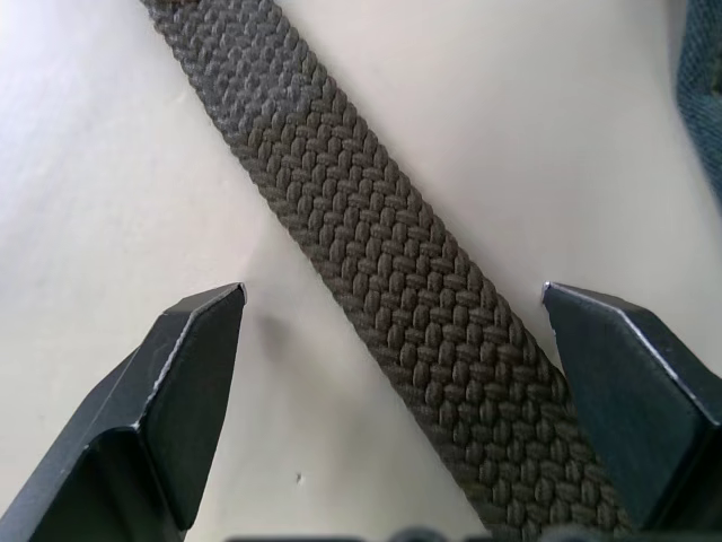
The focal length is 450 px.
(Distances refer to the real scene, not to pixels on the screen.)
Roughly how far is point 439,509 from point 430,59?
0.114 metres

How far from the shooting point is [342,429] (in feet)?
0.330

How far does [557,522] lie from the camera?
7.9 centimetres

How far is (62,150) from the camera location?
12.3cm

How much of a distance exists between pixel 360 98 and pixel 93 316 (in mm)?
90

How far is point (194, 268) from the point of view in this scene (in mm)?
112

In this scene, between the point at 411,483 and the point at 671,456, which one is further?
the point at 411,483

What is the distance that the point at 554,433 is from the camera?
83 millimetres

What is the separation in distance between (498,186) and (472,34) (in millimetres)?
48

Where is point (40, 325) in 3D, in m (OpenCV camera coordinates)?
(-0.080, 0.014, 0.109)

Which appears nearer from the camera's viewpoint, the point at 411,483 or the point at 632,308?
the point at 632,308

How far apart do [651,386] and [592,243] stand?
2.07 inches

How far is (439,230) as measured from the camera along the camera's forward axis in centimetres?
10.6

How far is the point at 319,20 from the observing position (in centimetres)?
13.1

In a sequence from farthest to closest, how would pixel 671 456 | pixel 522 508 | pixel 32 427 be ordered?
pixel 32 427 → pixel 522 508 → pixel 671 456

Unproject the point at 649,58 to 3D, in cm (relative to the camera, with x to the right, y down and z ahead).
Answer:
(8.0, -5.8, 12.3)

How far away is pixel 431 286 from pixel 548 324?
0.029 metres

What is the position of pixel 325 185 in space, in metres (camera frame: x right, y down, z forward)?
(-0.009, -0.020, 0.108)

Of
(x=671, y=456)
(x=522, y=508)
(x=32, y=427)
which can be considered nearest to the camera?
(x=671, y=456)

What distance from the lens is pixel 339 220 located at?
105 millimetres

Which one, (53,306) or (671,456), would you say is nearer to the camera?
(671,456)

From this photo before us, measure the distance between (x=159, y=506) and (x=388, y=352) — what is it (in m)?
0.052

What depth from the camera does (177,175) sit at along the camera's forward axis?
0.119 m
